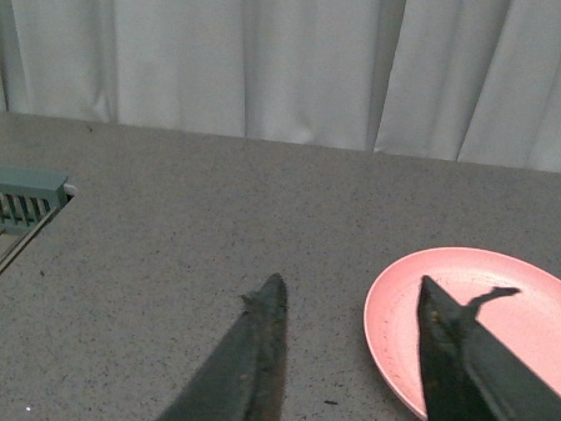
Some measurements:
ok so point x=477, y=277 and point x=93, y=10, which one is further away from the camera in this shot
point x=93, y=10
What's the camera's distance to point x=347, y=406?
39.6 cm
Would you say point x=200, y=259 lies more than 85 cm from where the camera is? True or false?
false
